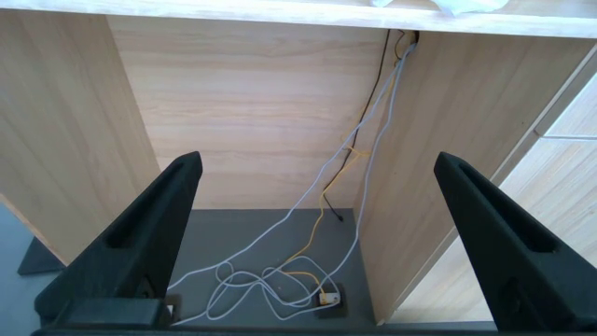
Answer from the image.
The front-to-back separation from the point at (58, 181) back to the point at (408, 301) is 0.263 m.
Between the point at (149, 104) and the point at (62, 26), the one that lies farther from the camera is the point at (149, 104).
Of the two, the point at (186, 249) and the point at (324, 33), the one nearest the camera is the point at (324, 33).
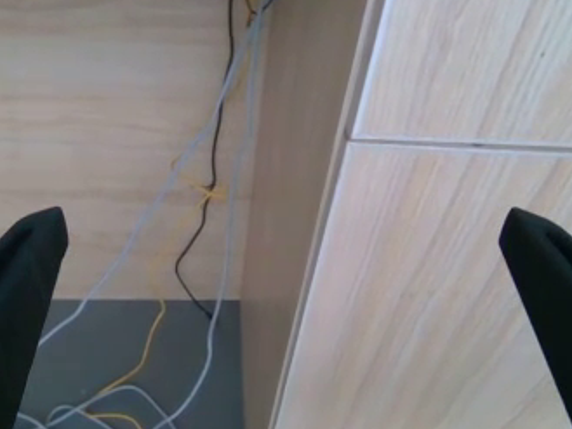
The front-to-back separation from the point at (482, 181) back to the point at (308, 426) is 0.264 m.
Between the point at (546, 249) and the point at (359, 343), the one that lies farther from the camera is the point at (359, 343).
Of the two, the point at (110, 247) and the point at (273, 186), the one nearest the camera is the point at (273, 186).
